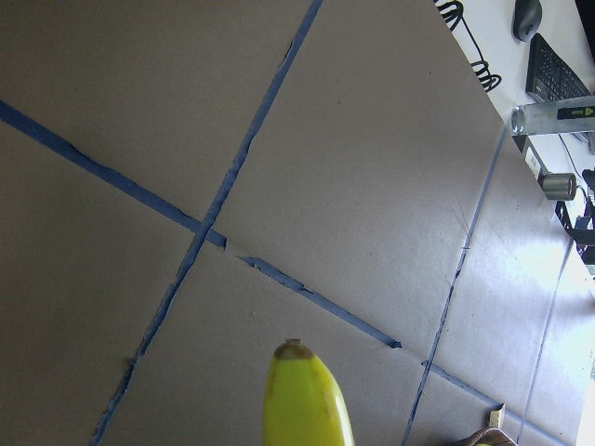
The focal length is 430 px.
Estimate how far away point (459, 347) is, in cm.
64.1
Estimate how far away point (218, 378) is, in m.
0.363
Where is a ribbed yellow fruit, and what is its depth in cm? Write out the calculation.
Location: (304, 413)
Opposite edges: (265, 392), (340, 392)
Size in pixels = 340 - 265 = 75 px
Real size ~ 3.0 cm
Depth = focal length * real size / size in pixels = 430 * 3.0 / 75 = 17.2 cm
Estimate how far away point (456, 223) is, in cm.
61.1
